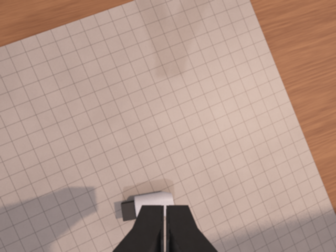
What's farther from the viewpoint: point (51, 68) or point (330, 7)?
point (330, 7)
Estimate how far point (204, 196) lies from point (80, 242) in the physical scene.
10.3 cm
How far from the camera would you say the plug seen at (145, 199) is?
18.6 cm
